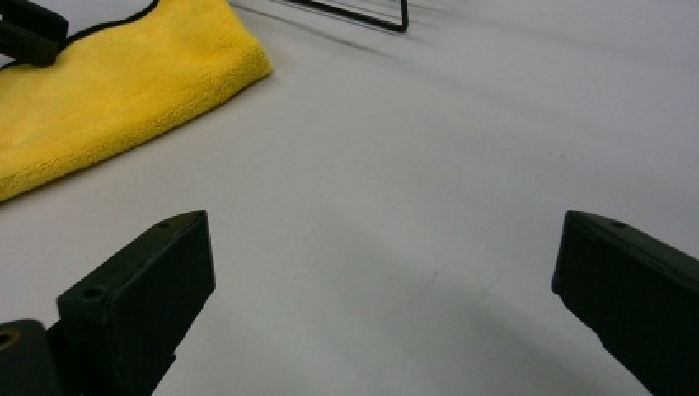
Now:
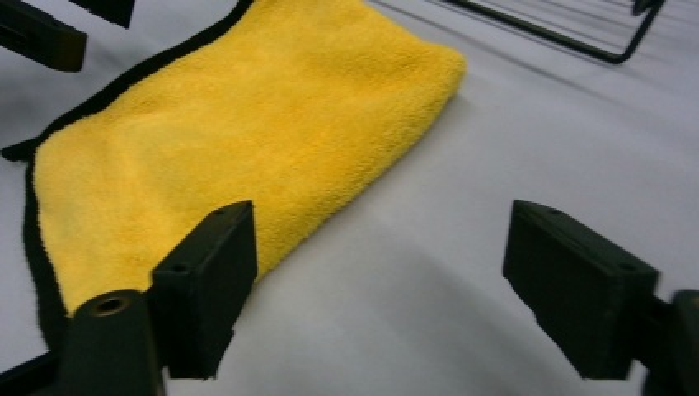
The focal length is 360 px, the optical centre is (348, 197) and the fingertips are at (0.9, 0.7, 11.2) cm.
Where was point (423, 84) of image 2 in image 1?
[225, 62]
